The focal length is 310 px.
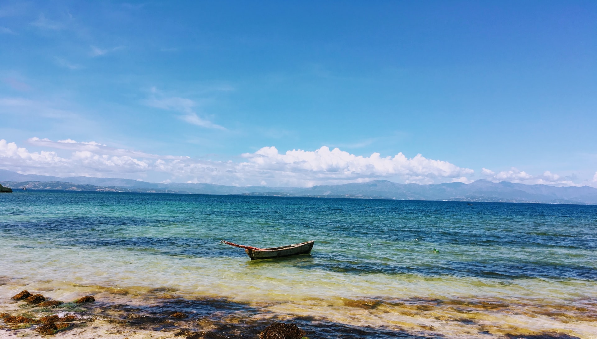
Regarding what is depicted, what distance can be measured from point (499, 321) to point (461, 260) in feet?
44.9

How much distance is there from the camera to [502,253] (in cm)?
2831

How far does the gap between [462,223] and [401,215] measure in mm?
20115

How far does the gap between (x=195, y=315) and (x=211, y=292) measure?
10.5 ft

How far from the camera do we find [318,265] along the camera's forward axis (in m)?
21.9

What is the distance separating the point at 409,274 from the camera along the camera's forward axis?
64.8 ft

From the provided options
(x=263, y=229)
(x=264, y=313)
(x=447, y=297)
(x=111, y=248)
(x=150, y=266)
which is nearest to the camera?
(x=264, y=313)

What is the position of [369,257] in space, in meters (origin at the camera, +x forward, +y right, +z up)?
(24.62, 5.71, -7.06)

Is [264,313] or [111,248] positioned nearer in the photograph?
[264,313]

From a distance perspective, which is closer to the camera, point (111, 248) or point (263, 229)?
point (111, 248)

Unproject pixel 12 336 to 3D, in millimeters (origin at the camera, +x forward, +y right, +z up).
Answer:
(9344, -8655, -5053)

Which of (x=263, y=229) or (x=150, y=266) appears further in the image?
(x=263, y=229)

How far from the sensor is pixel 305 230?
42906mm

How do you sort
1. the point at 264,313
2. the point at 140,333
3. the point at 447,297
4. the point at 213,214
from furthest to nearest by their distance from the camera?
the point at 213,214, the point at 447,297, the point at 264,313, the point at 140,333

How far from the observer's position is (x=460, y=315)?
12.6m

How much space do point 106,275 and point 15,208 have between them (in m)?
64.2

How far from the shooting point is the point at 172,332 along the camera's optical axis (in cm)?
997

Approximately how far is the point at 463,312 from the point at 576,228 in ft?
195

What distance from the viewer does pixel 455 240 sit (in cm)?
3541

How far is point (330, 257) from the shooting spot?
24.7 metres

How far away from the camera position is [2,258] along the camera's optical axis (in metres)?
20.2

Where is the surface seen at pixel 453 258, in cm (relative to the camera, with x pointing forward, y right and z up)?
(2531, 1273, -731)

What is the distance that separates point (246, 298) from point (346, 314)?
182 inches
